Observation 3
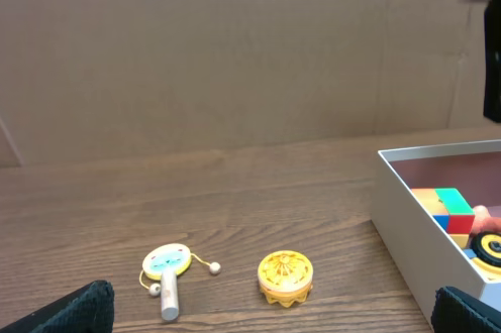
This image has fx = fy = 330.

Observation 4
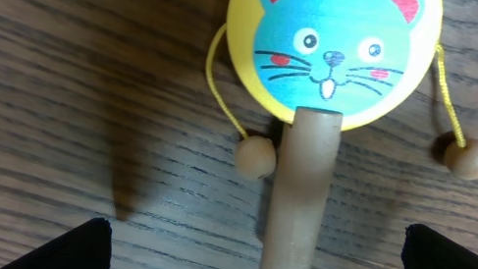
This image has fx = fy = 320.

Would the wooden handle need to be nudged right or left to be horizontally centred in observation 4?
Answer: Left.
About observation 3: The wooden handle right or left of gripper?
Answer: Left.
